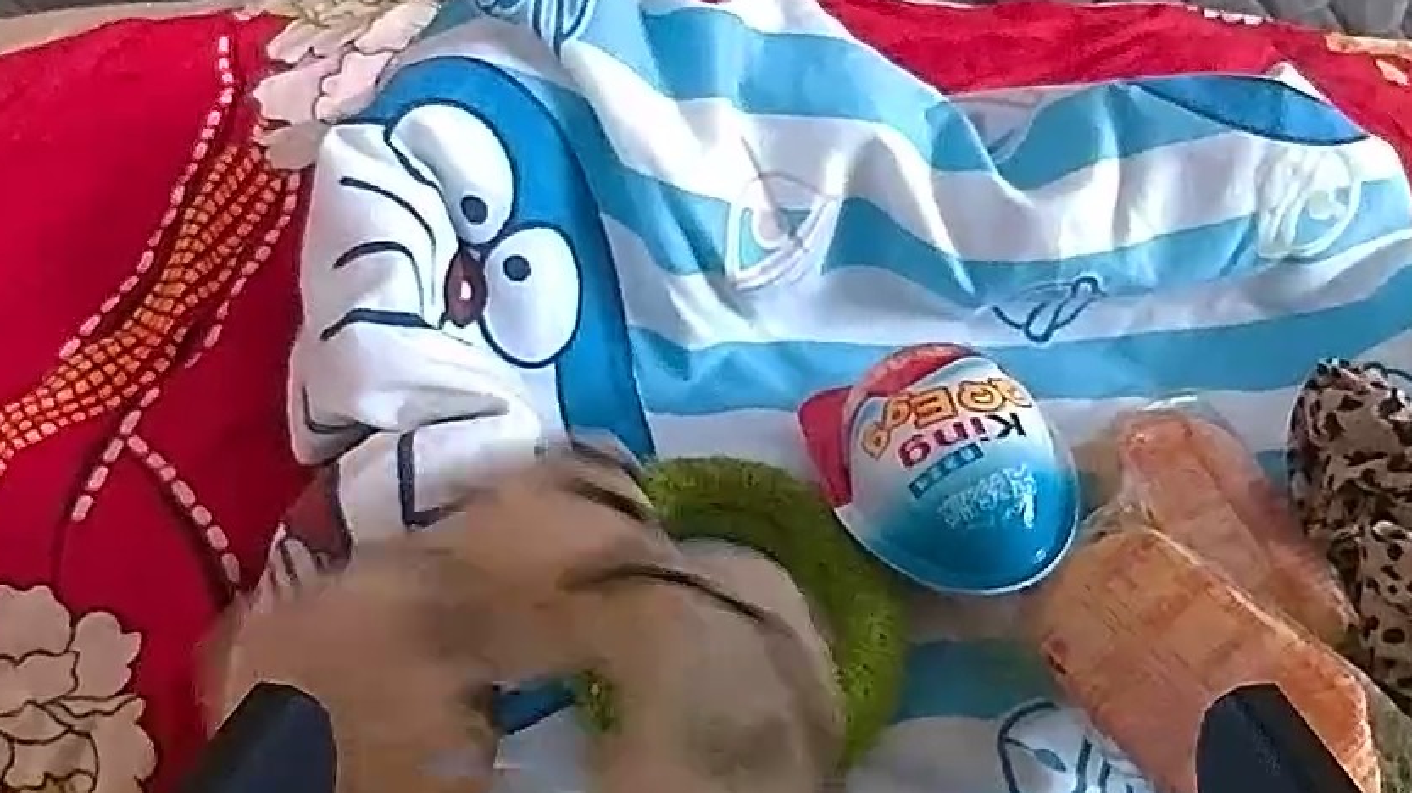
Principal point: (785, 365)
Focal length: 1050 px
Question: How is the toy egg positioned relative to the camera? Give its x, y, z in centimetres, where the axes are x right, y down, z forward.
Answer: (3.5, 1.8, 20.3)

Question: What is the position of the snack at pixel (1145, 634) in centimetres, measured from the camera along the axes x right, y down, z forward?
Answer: (6.9, 4.5, 18.4)

